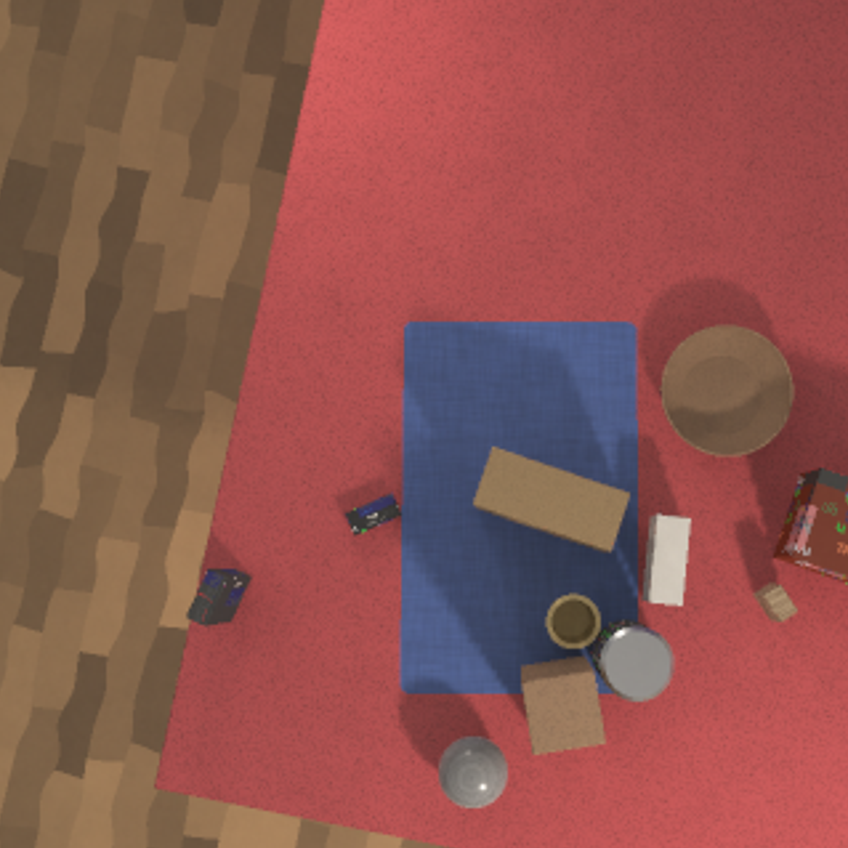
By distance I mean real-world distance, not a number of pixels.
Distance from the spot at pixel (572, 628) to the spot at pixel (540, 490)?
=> 0.160 m
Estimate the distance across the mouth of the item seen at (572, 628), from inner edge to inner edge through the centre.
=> 0.041 m
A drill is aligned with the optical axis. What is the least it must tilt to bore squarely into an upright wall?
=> 81°
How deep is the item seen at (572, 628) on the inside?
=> 0.063 m
